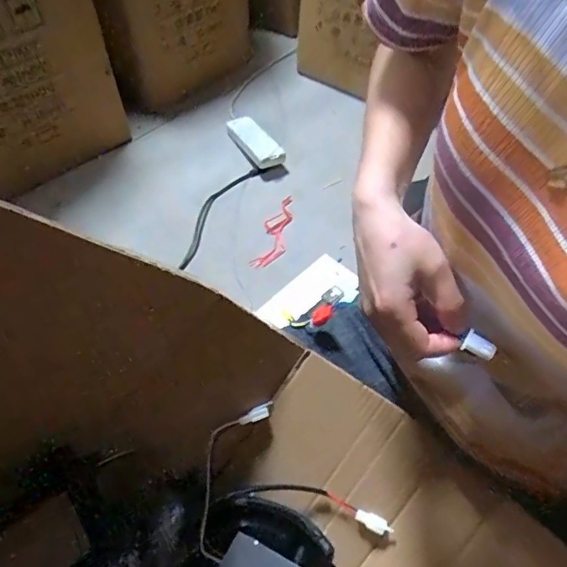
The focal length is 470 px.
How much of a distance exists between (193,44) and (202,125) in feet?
0.952

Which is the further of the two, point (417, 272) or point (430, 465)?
point (430, 465)

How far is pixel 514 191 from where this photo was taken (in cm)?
24.7

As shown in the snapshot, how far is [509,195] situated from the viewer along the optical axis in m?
0.249

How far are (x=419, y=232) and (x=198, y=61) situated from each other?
3.853 feet

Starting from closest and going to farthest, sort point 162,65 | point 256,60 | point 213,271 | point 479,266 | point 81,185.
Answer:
point 479,266 < point 213,271 < point 162,65 < point 81,185 < point 256,60

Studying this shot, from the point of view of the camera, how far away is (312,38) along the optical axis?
1.330 meters

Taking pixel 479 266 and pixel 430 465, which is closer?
pixel 479 266

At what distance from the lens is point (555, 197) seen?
0.234 m

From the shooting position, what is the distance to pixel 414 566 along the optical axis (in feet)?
1.480

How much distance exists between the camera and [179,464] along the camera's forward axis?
447mm

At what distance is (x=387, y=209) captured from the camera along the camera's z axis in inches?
12.51

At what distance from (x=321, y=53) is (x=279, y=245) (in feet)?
2.131

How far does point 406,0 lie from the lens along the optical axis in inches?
12.30

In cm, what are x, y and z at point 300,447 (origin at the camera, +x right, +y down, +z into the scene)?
(1.7, 16.6, 47.7)

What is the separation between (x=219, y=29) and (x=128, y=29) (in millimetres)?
370

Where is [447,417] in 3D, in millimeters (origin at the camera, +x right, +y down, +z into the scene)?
(139, 114, 401)

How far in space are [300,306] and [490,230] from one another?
546mm

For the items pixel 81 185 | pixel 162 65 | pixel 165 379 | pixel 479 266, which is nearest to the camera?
pixel 479 266

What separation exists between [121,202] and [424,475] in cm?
121.6

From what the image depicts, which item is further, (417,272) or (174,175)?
(174,175)

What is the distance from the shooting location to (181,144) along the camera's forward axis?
144.7 cm

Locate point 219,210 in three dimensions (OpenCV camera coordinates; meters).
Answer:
(-0.152, -0.174, 1.133)
